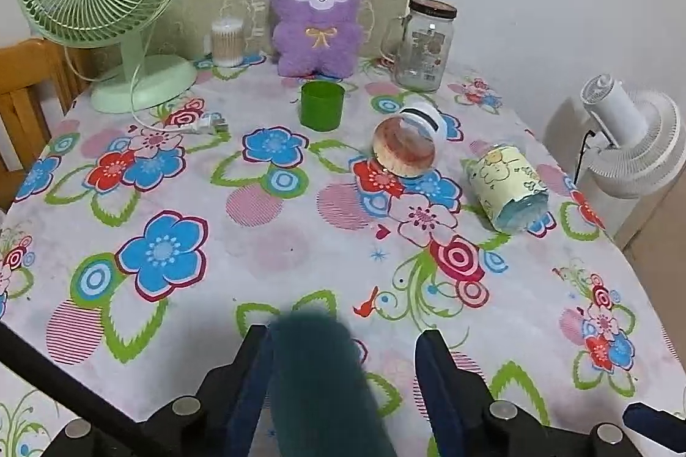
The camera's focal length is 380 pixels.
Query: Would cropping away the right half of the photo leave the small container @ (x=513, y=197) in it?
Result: No
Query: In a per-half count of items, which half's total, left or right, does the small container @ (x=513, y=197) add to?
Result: Right
